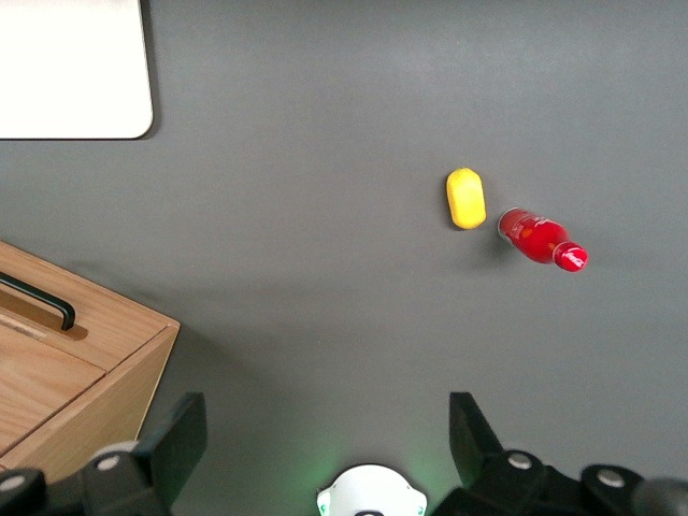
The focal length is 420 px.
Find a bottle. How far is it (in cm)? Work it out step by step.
Location: (539, 237)
Endpoints: (535, 260), (551, 221)
Span in the image = √((551 − 535)² + (260 − 221)²) = 42 px
Actual span ≈ 4.9 cm
Depth = focal length × actual span / span in the image = 420 × 4.9 / 42 = 49.0 cm
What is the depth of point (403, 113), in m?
0.56
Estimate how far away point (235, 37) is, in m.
0.54
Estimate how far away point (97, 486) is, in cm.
8.8
